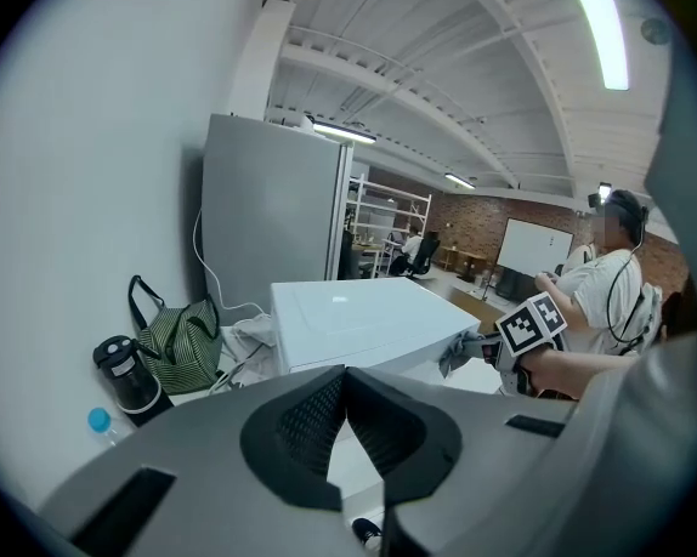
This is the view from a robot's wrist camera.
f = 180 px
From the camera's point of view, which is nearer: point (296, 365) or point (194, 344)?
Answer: Closer: point (296, 365)
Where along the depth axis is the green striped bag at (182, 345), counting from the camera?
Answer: It's about 31.5 cm away.
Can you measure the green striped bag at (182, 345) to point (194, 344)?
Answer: I get 2.8 cm.
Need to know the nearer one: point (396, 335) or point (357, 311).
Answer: Point (396, 335), I think.
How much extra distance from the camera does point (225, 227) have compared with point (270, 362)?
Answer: That's about 10.8 cm.
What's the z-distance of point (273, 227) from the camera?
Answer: Roughly 67.7 cm from the viewpoint.
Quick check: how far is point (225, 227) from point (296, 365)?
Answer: About 60.1 cm apart.
